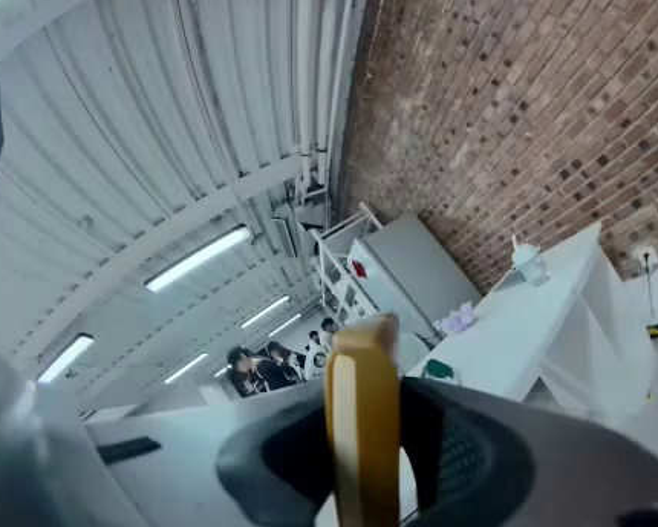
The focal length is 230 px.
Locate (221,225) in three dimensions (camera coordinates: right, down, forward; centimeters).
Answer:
(-127.6, -43.1, 269.5)

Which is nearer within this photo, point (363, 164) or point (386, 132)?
point (386, 132)

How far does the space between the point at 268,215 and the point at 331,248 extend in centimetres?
123.9

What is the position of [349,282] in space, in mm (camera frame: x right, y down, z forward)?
(181, 172, 2060)

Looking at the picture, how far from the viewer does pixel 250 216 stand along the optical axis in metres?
2.919

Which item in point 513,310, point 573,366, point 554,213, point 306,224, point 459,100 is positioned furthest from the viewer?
point 306,224

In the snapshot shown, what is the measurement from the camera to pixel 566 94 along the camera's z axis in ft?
1.591

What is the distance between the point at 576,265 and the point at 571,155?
55.6cm

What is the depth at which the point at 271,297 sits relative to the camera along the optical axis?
4991mm

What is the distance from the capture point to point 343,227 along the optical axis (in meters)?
2.272

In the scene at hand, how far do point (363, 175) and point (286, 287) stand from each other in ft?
11.053

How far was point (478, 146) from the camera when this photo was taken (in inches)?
39.48

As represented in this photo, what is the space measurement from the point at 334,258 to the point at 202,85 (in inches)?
67.59

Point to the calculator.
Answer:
[363,435]

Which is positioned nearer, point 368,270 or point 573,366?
point 573,366

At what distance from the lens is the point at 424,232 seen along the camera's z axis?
1631 mm

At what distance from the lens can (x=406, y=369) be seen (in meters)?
1.542

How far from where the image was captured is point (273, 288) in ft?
15.985
